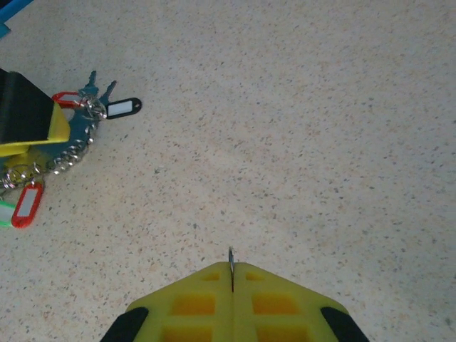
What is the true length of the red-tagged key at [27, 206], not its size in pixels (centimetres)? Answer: 5.0
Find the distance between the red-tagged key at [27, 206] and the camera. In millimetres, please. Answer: 283
